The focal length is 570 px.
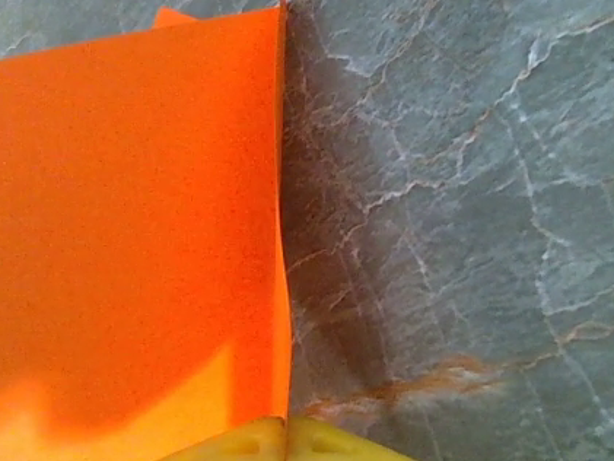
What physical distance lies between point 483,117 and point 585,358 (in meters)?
0.038

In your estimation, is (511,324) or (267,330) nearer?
(511,324)

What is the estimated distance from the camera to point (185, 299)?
0.109m

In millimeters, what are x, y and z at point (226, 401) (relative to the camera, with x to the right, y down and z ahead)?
(-16, 34, 112)

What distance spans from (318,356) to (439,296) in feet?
0.094

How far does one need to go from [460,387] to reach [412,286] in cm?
1.8

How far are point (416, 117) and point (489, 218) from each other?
2.2cm

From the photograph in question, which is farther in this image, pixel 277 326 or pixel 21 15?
pixel 21 15

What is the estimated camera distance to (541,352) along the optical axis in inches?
3.23

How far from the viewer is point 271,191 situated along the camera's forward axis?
11.3 cm

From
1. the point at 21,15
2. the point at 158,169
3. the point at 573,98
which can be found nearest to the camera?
the point at 573,98

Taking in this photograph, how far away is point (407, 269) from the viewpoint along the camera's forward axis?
98 mm

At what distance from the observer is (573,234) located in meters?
0.080

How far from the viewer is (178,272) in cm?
10.9

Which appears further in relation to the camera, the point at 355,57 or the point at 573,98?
the point at 355,57

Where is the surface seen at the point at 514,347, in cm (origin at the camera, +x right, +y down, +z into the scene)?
(3.1, 1.7, 8.5)

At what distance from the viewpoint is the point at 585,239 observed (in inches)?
3.11

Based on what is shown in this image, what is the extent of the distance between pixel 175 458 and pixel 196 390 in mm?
36

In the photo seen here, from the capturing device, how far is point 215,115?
0.363 ft

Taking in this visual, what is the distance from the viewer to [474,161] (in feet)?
0.298

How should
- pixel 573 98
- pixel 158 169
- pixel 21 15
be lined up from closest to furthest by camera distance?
pixel 573 98
pixel 158 169
pixel 21 15

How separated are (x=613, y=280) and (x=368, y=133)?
0.048 meters

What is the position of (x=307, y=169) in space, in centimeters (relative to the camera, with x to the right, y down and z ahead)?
(0.0, -1.2, 11.5)
